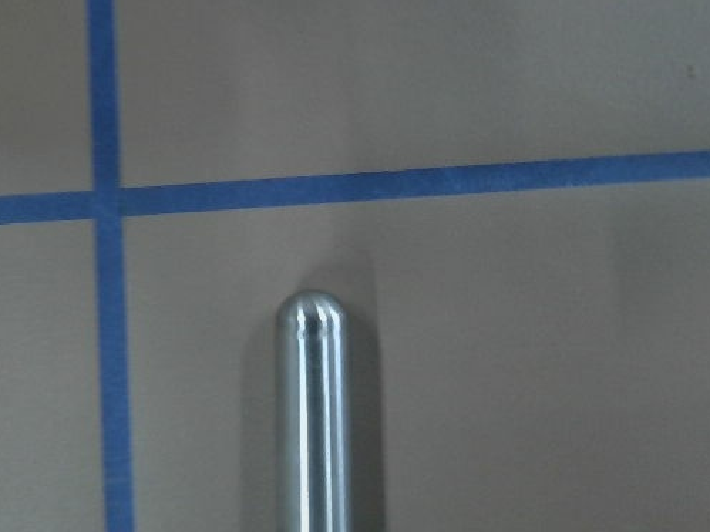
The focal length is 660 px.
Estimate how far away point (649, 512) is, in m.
0.221
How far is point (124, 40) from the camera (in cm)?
23.1
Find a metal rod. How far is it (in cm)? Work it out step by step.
Location: (312, 319)
Opposite edges: (280, 412), (348, 411)
Span in the image = √((348 - 280)² + (412 - 411)²) = 68 px
Real span ≈ 2.2 cm
Distance = focal length · real span / span in the image = 660 · 2.2 / 68 = 21.4 cm
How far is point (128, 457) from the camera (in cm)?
22.3
